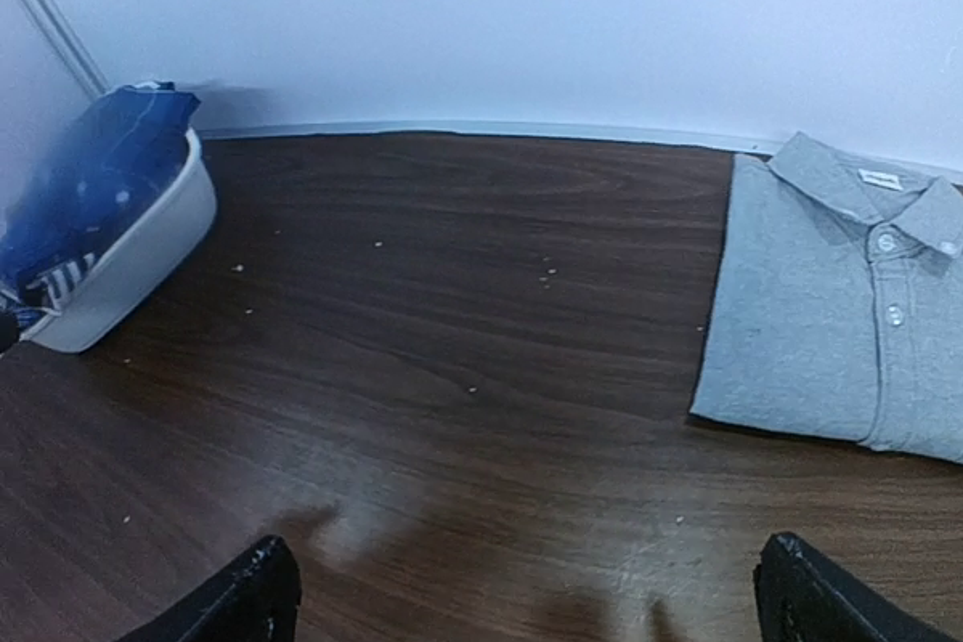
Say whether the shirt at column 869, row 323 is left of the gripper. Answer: No
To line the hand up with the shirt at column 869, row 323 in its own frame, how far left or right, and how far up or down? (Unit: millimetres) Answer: You'd move 201 millimetres right and 42 millimetres down.
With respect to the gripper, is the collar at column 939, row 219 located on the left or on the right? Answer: My answer: right.
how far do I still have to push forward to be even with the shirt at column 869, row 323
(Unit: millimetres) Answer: Close to 181 millimetres.
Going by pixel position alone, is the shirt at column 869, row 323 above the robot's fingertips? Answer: Yes.
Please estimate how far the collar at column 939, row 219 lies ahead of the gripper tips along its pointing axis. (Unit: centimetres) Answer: Around 23.1 centimetres forward.
